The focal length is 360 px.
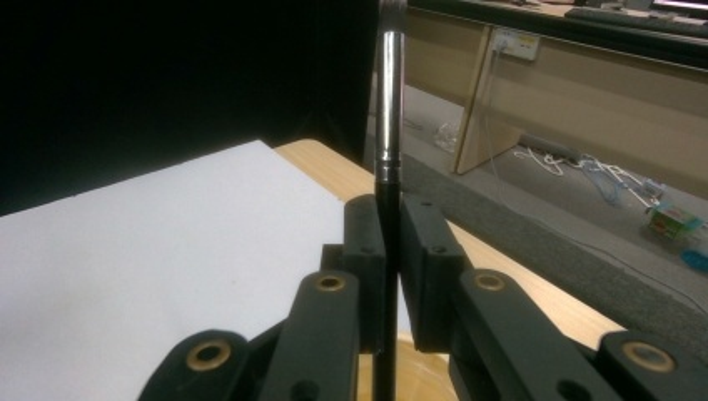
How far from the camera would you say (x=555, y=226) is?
4.863ft

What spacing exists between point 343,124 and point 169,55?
61.8cm

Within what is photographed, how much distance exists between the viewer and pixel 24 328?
283 mm

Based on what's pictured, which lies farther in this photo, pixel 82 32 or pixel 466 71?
pixel 466 71

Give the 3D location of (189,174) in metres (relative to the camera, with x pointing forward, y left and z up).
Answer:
(0.468, 0.211, 0.035)

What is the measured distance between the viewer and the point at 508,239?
1416 mm

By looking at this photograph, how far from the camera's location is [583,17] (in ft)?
3.40

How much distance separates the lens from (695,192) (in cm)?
111.8

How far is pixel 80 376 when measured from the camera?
0.839 ft

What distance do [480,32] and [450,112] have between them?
2.779ft

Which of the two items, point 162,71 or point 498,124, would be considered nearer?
point 162,71

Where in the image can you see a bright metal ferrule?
(388, 101)

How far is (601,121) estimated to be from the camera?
1225mm

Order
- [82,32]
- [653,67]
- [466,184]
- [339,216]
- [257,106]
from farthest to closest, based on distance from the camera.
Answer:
[466,184] → [653,67] → [257,106] → [82,32] → [339,216]

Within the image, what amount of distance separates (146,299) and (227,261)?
0.07 metres

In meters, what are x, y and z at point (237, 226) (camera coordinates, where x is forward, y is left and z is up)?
(0.392, 0.124, -0.027)

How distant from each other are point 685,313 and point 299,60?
1464mm

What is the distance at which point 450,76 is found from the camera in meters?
1.54
